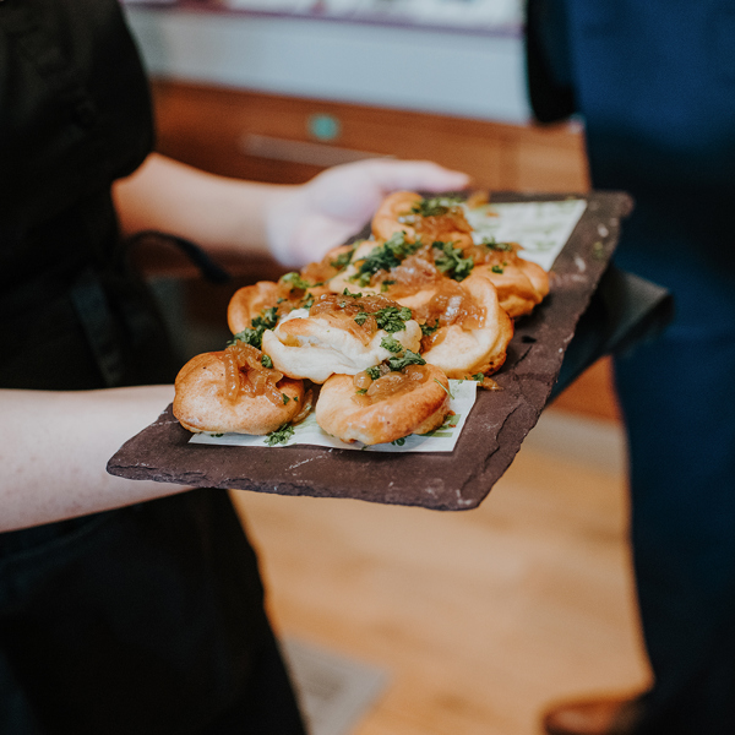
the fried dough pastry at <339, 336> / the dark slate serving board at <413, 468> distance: 85 millimetres.
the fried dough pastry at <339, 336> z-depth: 628 millimetres.
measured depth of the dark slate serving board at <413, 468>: 588 millimetres.
